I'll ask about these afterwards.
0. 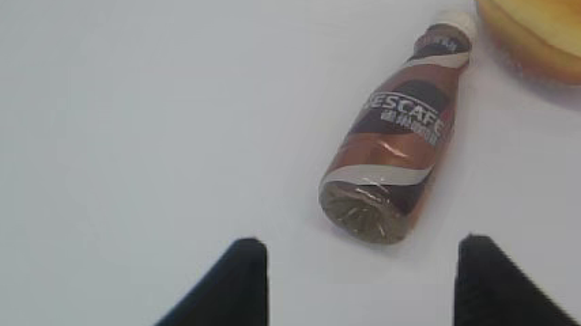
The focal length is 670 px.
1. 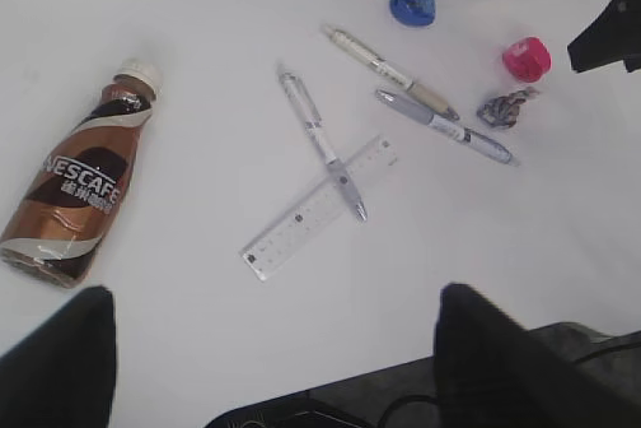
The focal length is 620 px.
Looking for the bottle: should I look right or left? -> left
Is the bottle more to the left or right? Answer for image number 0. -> right
